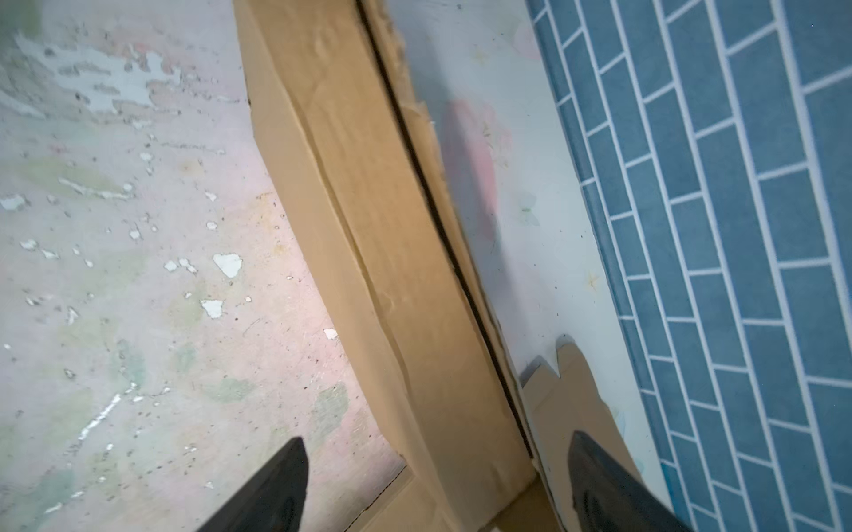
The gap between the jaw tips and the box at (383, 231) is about 3 inches.
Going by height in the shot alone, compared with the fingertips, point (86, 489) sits lower.
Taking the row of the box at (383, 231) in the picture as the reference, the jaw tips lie below it.
